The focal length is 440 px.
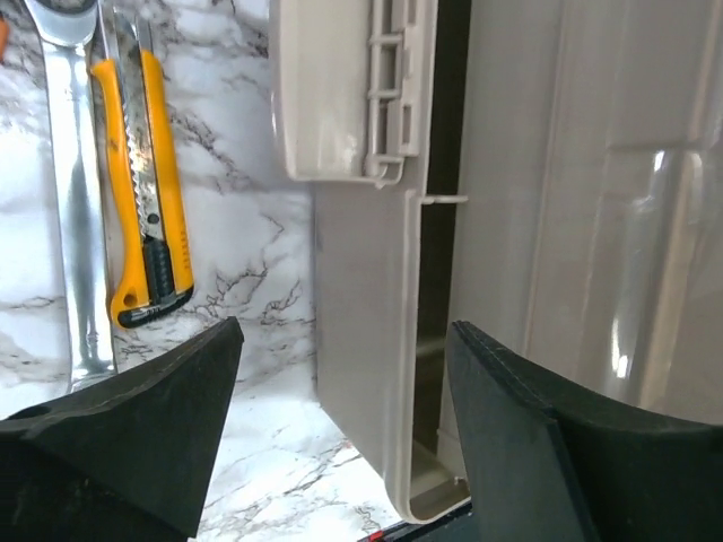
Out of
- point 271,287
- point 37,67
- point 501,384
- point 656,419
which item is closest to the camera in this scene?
point 656,419

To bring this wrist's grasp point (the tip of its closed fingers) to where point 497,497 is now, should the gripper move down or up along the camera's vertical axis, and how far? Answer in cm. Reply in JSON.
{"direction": "down", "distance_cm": 3.0}

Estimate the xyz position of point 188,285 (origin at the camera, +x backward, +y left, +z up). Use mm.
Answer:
(-226, 90, -4)

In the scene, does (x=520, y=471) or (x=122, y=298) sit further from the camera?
(x=122, y=298)

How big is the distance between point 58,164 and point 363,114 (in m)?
0.14

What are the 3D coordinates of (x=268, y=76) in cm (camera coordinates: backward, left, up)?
(-24.4, 5.3, 11.1)

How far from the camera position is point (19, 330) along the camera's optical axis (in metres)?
0.20

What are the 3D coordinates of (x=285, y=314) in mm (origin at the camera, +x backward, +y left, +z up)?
(-279, 50, -24)

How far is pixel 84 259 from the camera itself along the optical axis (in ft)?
0.68

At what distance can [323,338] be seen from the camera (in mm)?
279

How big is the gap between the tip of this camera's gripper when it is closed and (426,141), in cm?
7.8

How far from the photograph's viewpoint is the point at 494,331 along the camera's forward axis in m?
0.20

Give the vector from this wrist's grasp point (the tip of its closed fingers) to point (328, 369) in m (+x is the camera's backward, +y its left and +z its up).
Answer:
(-0.128, 0.016, -0.040)

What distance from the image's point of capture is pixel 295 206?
26.9 centimetres

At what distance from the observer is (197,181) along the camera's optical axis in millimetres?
233

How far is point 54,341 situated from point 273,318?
113mm

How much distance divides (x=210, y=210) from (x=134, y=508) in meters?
0.18

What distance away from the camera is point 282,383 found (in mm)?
288

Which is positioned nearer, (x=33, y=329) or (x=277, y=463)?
(x=33, y=329)

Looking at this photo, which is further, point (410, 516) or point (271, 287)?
point (271, 287)

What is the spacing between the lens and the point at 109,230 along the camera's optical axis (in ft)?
0.70

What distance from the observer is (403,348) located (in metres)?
0.19

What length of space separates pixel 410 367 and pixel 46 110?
0.633 ft

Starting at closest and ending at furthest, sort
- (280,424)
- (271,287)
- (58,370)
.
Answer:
1. (58,370)
2. (271,287)
3. (280,424)

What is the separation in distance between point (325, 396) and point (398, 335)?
4.57 inches

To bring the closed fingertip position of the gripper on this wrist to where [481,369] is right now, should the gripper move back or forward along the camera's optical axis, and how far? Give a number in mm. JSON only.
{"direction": "back", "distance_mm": 43}

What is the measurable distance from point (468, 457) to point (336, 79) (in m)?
0.14
